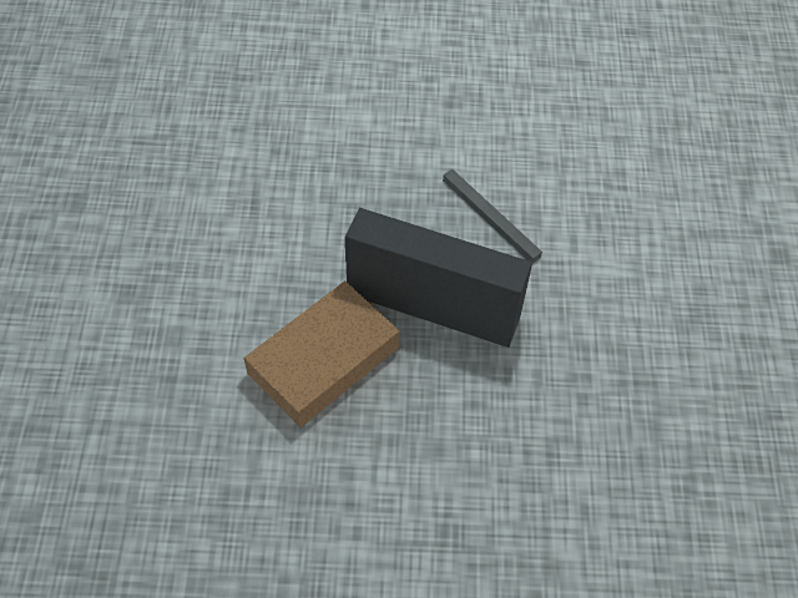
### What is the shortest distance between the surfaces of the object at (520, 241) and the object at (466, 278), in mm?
about 71 millimetres

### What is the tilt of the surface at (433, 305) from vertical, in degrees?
about 0 degrees

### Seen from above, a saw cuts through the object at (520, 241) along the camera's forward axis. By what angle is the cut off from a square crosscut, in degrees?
about 50 degrees

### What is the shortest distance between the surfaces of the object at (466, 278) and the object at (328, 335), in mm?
about 4 millimetres

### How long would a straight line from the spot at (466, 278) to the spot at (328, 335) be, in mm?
about 154 millimetres

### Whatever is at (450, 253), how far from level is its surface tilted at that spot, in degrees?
about 0 degrees

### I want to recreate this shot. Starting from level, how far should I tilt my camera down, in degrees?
about 58 degrees

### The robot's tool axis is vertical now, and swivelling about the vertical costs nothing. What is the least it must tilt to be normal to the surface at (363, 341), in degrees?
about 0 degrees

